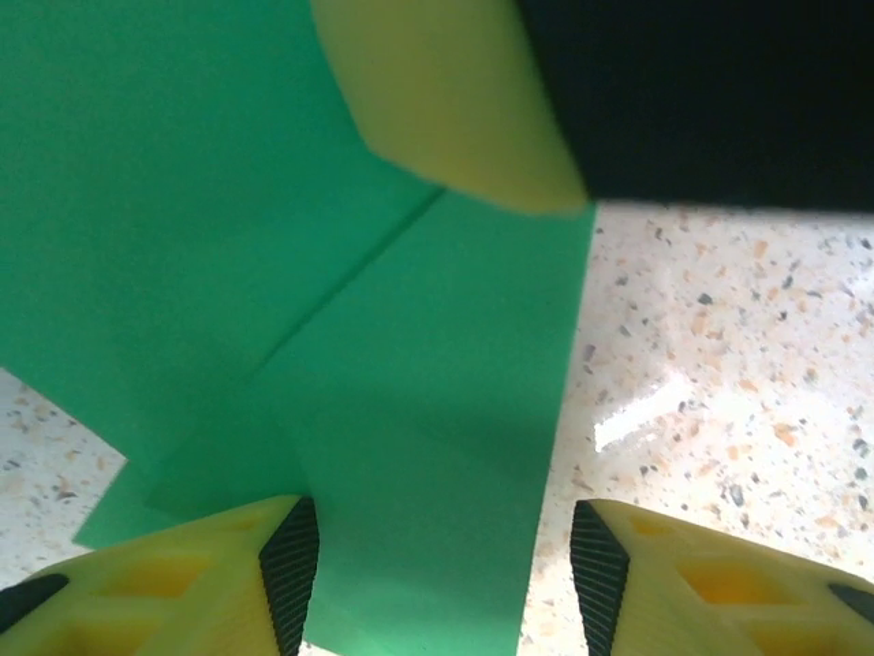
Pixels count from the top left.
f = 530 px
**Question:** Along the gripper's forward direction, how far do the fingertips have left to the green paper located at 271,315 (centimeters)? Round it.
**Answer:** Estimated 3 centimeters.

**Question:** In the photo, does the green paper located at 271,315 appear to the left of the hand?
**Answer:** yes

